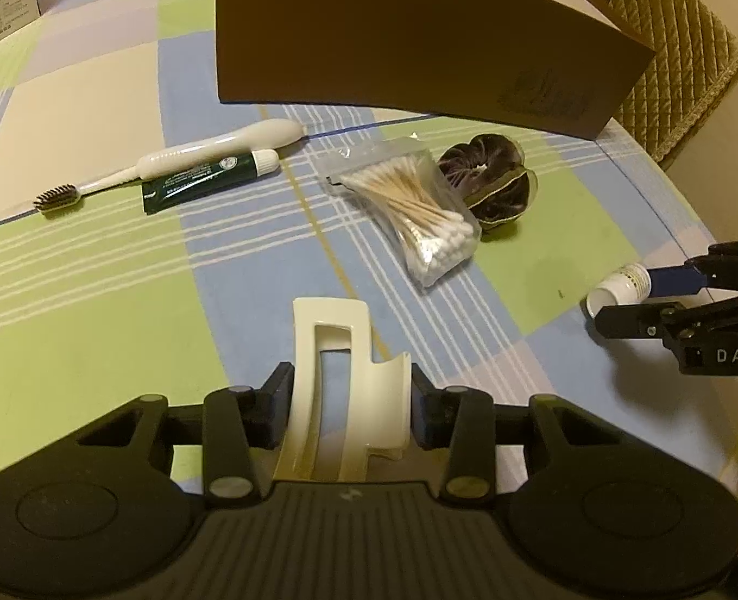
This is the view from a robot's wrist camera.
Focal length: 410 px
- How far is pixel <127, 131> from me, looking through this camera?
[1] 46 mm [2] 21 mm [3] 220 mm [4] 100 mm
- [3] 220 mm
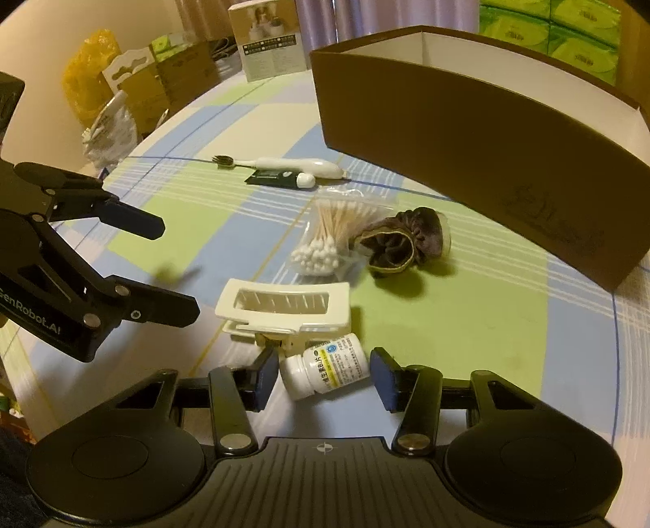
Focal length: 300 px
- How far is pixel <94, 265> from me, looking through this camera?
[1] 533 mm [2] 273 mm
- [2] 273 mm
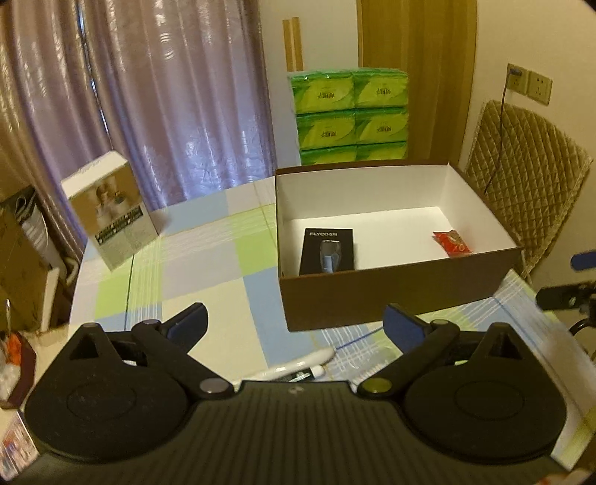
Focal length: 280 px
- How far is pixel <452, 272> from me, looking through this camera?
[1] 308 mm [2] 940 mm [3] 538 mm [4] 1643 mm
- [1] 308 mm
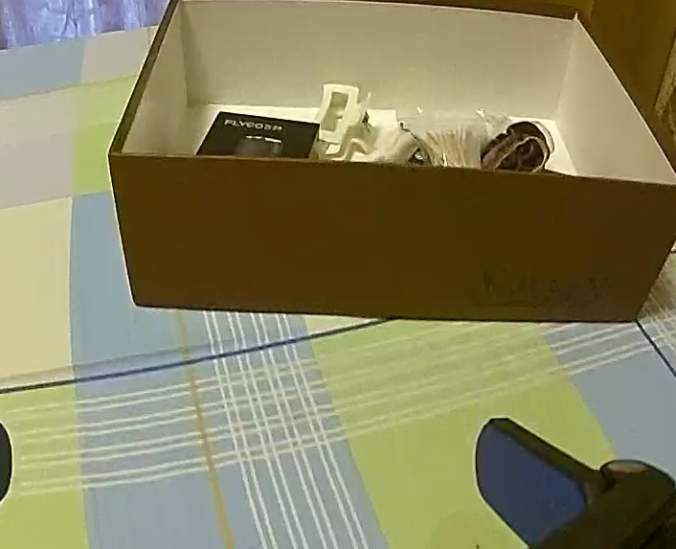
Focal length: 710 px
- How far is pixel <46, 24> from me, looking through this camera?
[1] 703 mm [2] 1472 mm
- [2] 1472 mm
